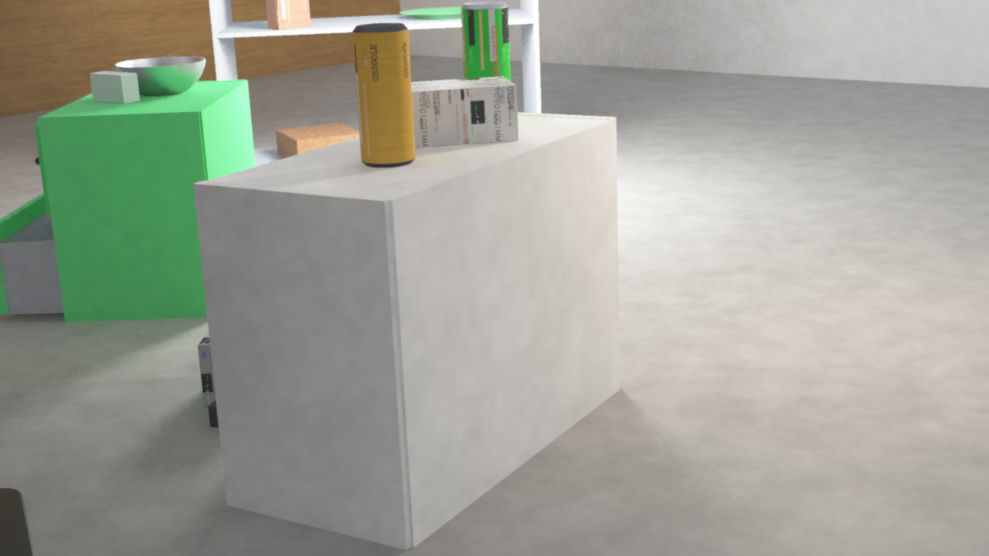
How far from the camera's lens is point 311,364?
120.9 centimetres

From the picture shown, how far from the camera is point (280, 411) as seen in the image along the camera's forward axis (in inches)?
48.97

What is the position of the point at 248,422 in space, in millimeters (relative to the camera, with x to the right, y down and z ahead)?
(-238, 140, 1270)

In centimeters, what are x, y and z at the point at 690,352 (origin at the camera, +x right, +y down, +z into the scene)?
(25.4, 9.7, 170.1)

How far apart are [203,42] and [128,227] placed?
280.4 cm

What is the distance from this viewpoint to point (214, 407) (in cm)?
151.0

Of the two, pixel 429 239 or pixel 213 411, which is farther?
pixel 213 411

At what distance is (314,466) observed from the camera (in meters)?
1.240

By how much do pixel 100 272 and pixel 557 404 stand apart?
0.816 metres

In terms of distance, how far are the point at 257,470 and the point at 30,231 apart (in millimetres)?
933

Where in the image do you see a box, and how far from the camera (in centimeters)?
(464, 111), 136.1 centimeters

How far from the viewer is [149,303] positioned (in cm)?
193.0

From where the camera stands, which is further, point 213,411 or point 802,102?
point 802,102

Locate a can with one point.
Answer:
(384,94)

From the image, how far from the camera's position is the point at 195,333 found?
6.113ft

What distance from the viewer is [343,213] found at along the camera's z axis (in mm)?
1144

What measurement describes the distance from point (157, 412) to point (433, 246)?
55.0 cm

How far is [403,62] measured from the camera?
4.081ft

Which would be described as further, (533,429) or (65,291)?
(65,291)
